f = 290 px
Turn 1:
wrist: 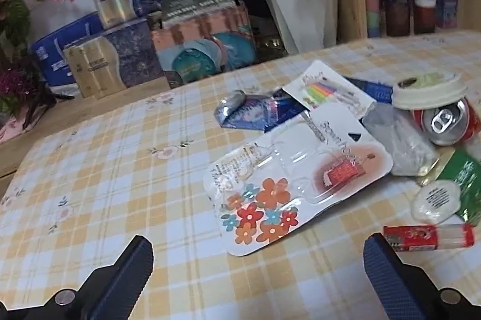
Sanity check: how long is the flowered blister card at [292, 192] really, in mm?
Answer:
about 164 mm
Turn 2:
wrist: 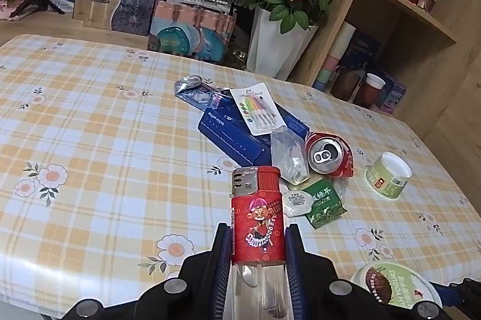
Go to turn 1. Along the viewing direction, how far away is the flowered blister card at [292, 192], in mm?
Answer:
about 253 mm
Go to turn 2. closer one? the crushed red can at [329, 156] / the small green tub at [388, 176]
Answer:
the crushed red can
